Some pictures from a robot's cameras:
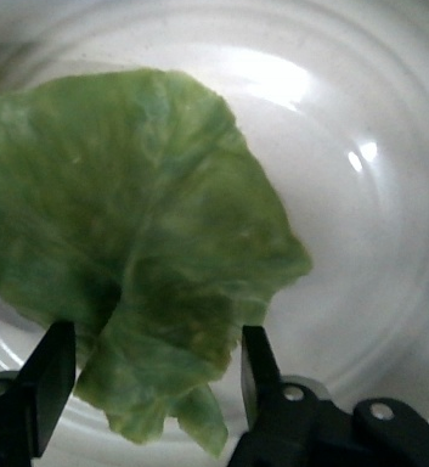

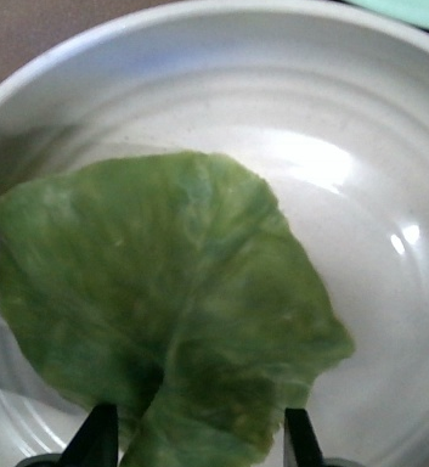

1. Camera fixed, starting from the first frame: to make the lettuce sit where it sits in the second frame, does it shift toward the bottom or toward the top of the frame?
Toward the bottom.
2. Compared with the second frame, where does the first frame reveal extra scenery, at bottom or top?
Bottom.
